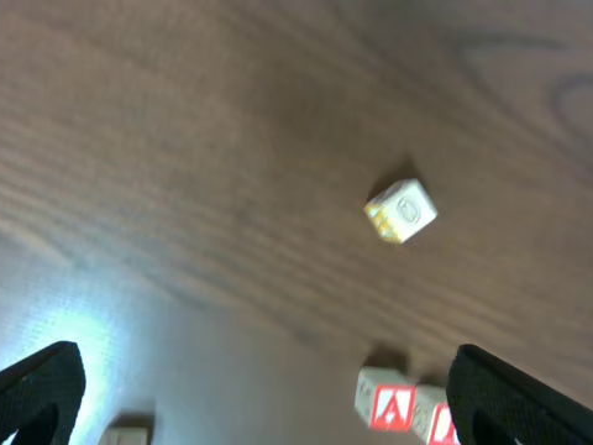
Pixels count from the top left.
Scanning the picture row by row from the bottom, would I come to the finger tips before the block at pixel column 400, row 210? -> yes
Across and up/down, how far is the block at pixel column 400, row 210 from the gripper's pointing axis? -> right: 9.3 cm / down: 3.8 cm
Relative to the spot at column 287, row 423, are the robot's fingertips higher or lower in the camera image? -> higher
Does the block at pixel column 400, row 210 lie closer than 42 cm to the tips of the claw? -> yes
